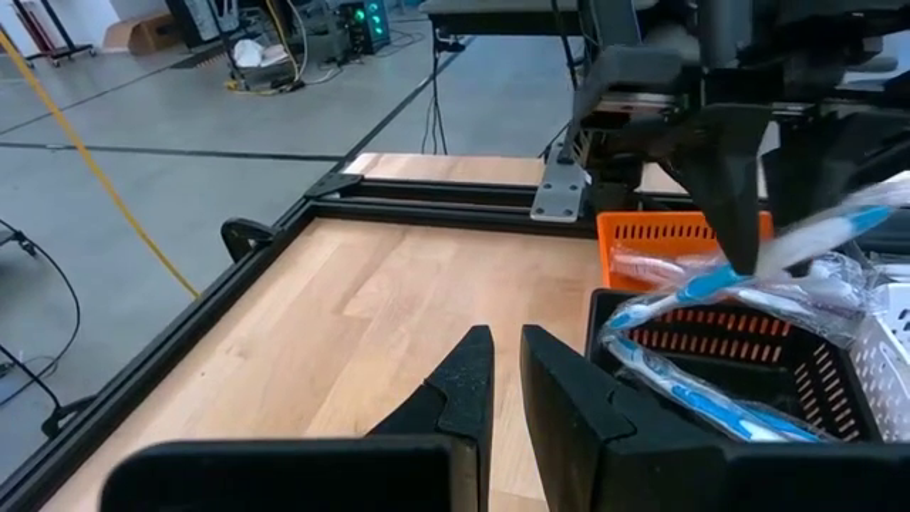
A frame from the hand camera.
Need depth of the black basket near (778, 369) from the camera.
32.7 cm
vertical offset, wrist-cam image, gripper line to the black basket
13.0 cm down
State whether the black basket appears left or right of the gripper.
right
